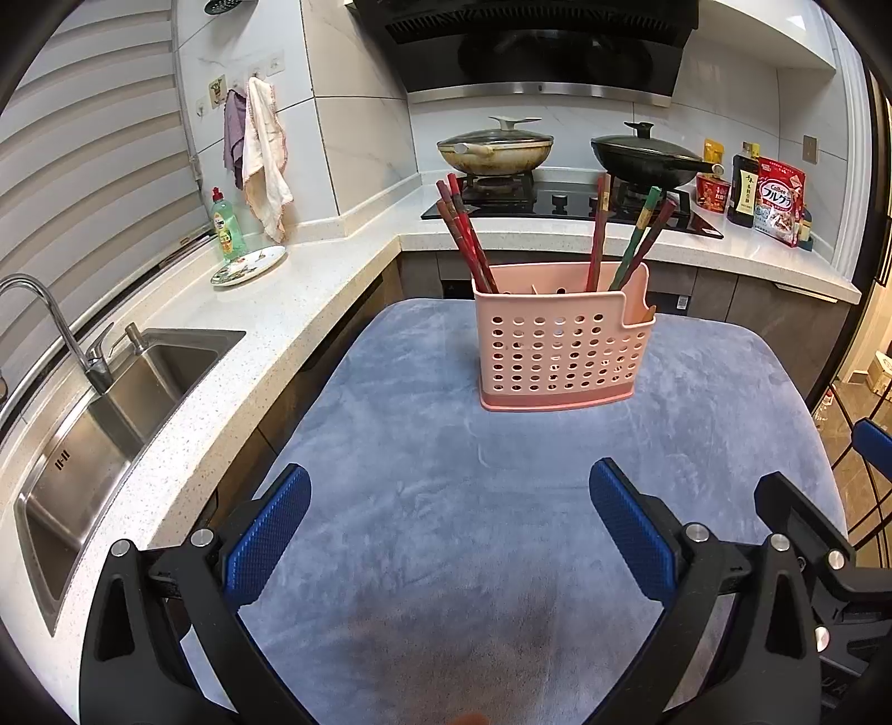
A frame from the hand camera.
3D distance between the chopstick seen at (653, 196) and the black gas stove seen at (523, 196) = 71 cm
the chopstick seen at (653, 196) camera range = 21 cm
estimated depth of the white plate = 69 cm
